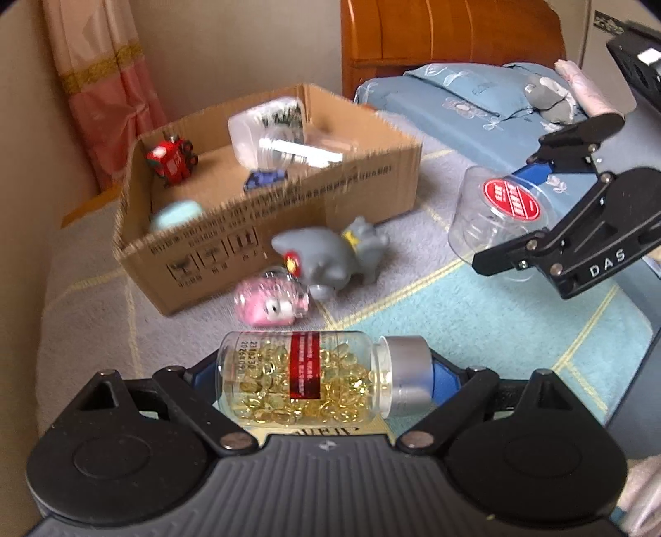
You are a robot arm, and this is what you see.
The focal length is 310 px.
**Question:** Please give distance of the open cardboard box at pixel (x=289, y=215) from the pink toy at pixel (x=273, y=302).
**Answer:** Somewhere around 0.064 metres.

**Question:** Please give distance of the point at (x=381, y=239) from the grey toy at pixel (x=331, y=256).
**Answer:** Somewhere around 0.047 metres.

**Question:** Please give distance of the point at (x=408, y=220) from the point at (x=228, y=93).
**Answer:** Somewhere around 0.988 metres.

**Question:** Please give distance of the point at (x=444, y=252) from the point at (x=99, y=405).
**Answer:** Somewhere around 0.268 metres.

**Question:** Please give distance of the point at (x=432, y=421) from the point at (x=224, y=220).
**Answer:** Somewhere around 0.174 metres.

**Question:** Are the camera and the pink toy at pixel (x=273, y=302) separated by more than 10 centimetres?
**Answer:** Yes

